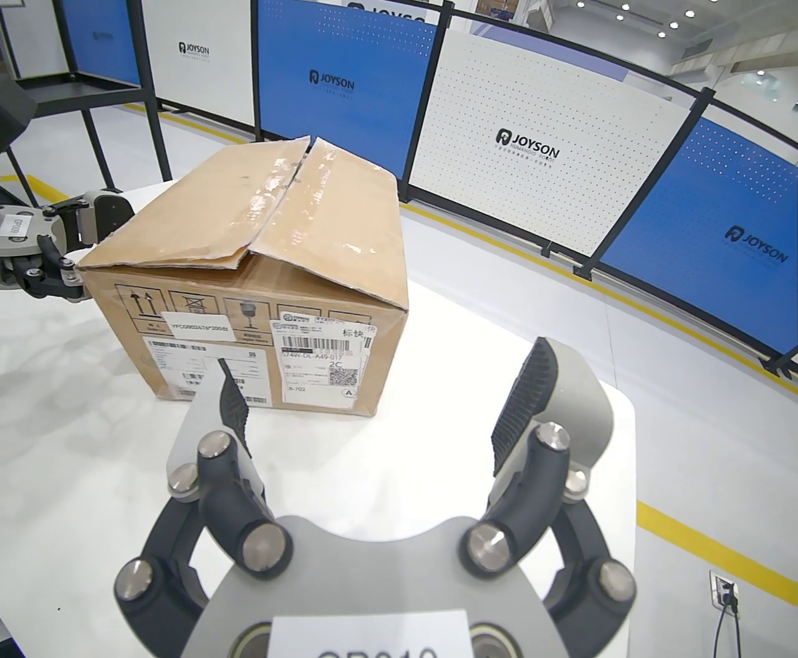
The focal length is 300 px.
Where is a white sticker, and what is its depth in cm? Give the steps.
Location: (187, 325)
Opposite edges: (167, 324), (232, 328)
Size in the image = √((232 - 167)² + (328 - 324)²) = 65 px
Actual size ≈ 5.2 cm
Distance from the camera = focal length × actual size / size in the image = 300 × 5.2 / 65 = 24.0 cm
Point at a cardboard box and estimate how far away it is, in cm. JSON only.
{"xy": [253, 281], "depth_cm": 22.7}
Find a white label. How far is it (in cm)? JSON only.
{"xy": [181, 362], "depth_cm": 27.6}
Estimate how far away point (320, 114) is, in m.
2.33
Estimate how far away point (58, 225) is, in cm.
25.4
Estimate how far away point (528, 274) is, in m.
1.94
